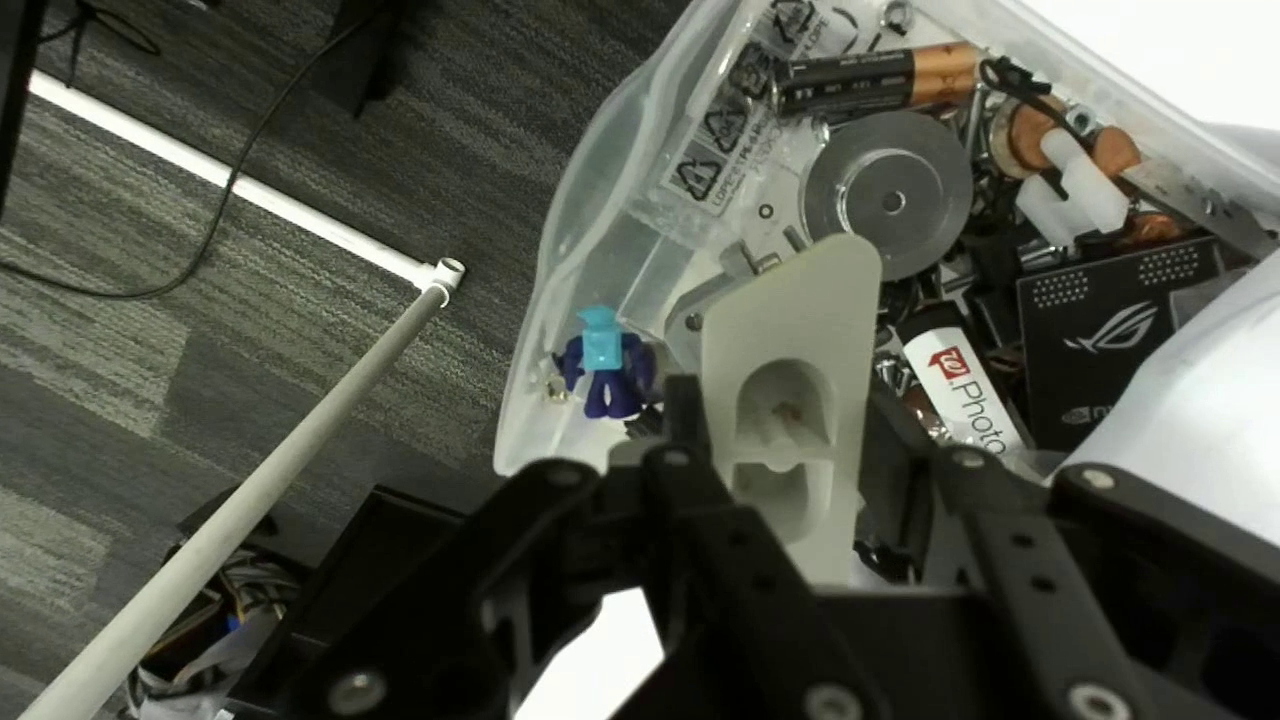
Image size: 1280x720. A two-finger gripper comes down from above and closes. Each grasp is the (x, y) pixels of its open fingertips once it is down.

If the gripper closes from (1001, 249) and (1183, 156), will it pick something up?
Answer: Yes

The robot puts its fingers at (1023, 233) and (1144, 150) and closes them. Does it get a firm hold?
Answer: Yes

